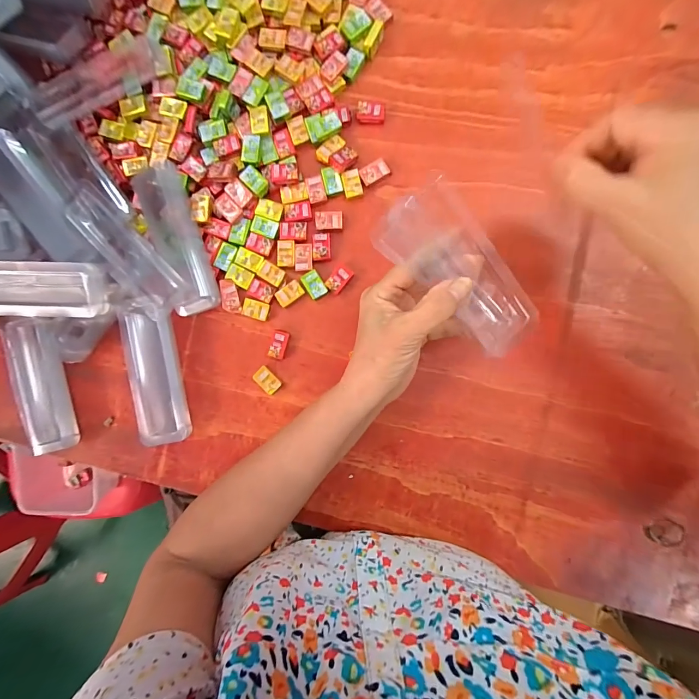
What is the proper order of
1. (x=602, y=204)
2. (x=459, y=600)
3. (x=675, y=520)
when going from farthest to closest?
(x=675, y=520)
(x=459, y=600)
(x=602, y=204)

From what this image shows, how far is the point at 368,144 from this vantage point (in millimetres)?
336

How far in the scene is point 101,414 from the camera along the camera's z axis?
1.163ft

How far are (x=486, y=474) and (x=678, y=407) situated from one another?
0.17m

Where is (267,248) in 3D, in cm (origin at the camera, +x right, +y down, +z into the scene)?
(-7.8, -9.7, 33.9)

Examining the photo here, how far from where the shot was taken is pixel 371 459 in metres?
0.34

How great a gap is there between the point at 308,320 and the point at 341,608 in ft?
0.76

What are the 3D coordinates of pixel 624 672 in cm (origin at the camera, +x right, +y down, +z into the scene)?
(14.9, 17.5, 19.2)

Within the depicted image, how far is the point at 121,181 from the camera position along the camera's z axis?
33.8 centimetres

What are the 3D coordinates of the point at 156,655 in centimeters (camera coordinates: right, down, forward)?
(-10.9, 17.3, 20.1)

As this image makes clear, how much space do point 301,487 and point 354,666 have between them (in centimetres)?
11.3

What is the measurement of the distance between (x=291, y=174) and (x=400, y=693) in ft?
1.26

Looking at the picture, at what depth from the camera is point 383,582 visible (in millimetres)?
256

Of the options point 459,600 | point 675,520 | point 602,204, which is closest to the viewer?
point 602,204

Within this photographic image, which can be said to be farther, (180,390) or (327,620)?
(180,390)

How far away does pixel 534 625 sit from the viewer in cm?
22.7

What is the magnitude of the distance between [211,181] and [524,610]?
0.43 m

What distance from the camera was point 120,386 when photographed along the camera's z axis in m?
0.35

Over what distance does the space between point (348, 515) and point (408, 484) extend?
0.06m

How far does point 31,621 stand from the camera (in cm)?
103.9

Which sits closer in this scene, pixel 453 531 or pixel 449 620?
pixel 449 620

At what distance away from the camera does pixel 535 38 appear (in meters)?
0.32

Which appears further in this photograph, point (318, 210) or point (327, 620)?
point (318, 210)
